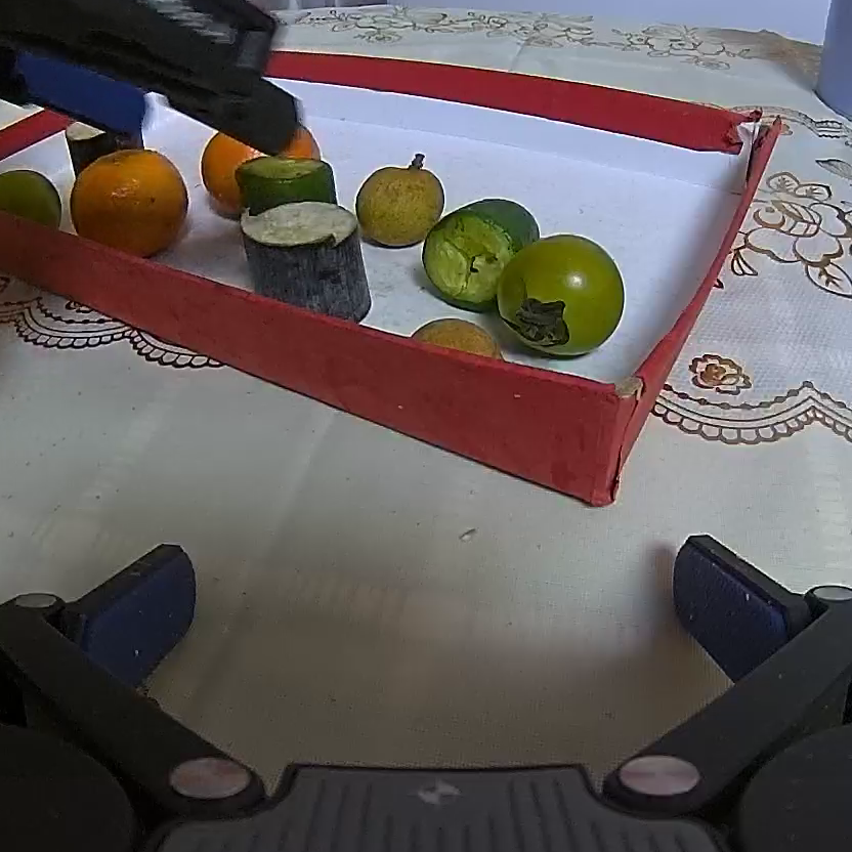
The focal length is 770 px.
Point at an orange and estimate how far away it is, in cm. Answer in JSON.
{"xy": [126, 203], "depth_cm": 24.7}
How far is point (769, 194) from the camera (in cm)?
30.7
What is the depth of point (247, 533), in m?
0.169
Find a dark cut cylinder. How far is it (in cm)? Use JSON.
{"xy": [302, 249], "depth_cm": 20.8}
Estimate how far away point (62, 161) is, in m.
0.344
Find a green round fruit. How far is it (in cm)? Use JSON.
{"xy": [558, 286], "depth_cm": 19.6}
